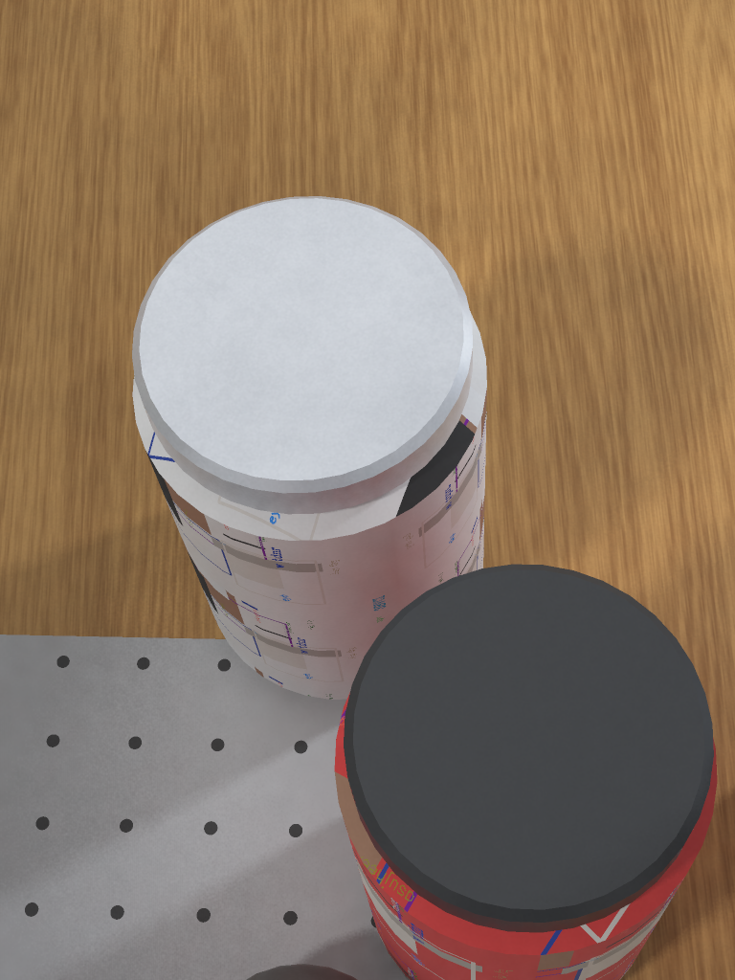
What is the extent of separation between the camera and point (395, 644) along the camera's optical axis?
12.61 inches

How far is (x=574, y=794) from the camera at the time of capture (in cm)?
30.6

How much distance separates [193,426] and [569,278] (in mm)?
213

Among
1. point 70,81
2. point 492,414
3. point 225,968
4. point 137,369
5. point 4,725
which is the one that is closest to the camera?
point 137,369

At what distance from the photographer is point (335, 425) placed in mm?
345

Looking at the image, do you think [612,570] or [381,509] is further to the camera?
[612,570]

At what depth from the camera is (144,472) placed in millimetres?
504

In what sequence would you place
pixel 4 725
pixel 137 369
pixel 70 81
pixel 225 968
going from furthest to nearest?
pixel 70 81 > pixel 4 725 > pixel 225 968 > pixel 137 369

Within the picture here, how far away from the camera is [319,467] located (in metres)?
0.341

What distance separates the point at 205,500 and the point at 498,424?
16.6 cm

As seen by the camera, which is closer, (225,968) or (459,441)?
(459,441)

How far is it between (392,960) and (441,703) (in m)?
0.142

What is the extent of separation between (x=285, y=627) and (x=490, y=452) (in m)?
0.117

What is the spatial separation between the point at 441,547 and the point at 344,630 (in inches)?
1.44

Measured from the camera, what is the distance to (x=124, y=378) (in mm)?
518

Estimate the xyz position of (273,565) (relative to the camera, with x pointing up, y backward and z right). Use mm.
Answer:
(-17, -372, -22)

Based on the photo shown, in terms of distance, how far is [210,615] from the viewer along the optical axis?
48.2cm

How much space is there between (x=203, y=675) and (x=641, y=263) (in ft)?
0.642

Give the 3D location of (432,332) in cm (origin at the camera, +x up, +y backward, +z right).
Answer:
(3.5, -35.3, 1.4)

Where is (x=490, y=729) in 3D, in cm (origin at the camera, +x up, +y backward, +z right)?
(-4.7, -31.2, 2.4)

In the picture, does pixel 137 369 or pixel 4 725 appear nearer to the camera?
pixel 137 369

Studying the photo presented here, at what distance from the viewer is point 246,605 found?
0.408 meters

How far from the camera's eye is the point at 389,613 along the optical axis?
1.336 ft
